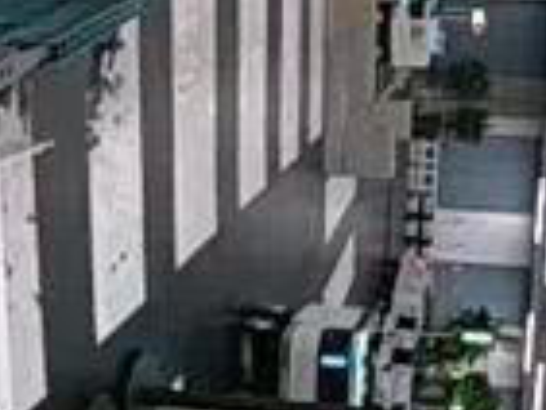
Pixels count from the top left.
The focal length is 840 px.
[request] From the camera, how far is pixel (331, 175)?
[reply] About 704 cm
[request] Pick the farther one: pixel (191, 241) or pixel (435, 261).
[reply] Pixel (435, 261)
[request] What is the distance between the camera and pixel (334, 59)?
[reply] About 679 cm
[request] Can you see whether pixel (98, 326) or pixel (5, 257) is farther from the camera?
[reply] Pixel (98, 326)
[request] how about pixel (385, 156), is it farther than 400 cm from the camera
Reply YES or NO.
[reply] YES
